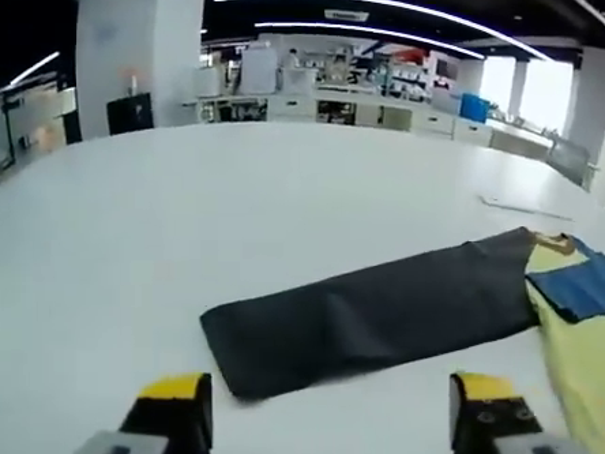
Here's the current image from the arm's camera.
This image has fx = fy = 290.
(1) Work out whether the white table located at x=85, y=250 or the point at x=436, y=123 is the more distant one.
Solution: the point at x=436, y=123
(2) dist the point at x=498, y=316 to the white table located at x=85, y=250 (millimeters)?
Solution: approx. 497 millimeters
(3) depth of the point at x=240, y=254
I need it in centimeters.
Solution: approx. 30.7 centimeters
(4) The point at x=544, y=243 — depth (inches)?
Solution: approx. 13.1 inches
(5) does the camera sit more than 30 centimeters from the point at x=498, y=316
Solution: no
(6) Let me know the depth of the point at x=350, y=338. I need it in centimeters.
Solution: approx. 20.8 centimeters
